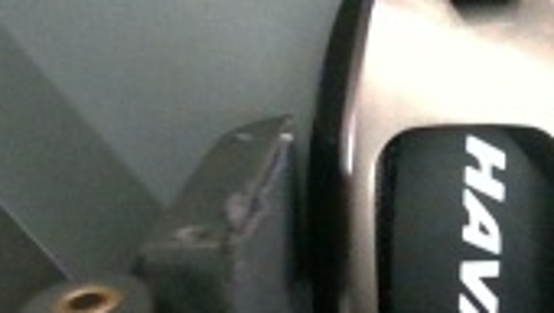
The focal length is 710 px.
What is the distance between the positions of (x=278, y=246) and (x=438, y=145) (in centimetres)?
2.1

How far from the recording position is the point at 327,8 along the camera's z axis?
0.110 metres

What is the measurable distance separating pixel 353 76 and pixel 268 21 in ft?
0.112

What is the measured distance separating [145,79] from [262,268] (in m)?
0.048

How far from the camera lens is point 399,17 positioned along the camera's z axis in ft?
0.263

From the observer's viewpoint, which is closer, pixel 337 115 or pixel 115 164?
pixel 337 115

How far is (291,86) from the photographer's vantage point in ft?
0.363

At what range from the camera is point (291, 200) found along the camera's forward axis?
0.086 metres

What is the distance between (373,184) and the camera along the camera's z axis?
81 mm

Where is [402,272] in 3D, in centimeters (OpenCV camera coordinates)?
(1.5, 1.3, 8.1)

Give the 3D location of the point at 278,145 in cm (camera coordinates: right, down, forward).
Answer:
(0.1, -0.1, 8.5)

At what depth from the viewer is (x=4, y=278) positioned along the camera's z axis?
0.372ft

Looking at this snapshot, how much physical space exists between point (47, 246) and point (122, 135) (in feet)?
0.064

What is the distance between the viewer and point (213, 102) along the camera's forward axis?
0.365 feet

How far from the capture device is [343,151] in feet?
0.265

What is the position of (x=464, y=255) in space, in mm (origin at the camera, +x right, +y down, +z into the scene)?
(22, 11, 80)

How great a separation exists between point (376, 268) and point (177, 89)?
0.046m

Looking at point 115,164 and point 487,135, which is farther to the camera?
point 115,164

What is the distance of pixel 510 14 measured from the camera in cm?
7.9
